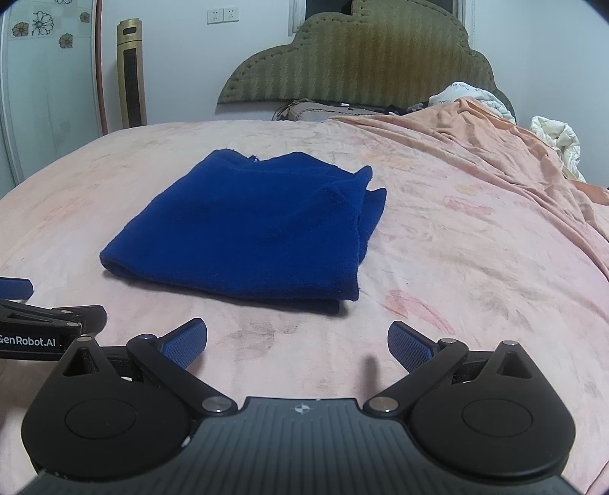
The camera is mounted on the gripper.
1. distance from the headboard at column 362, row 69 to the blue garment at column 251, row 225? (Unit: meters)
1.515m.
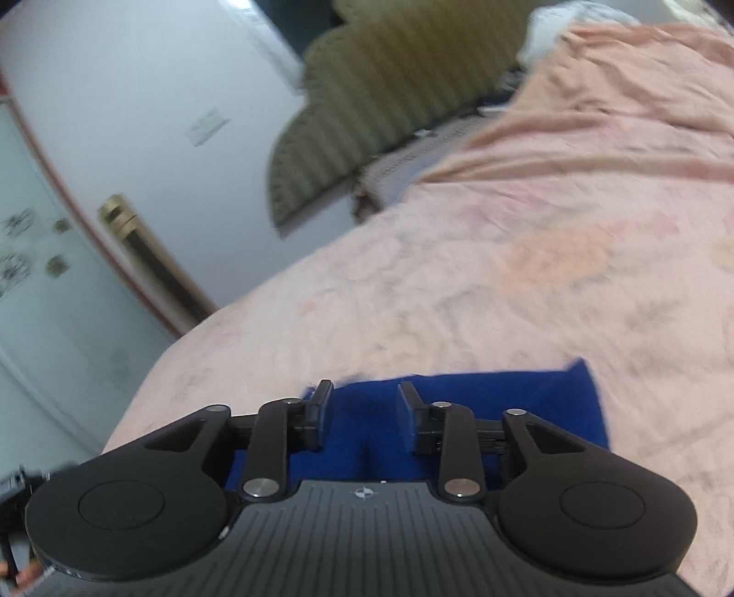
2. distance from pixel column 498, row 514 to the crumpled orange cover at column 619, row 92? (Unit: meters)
0.545m.
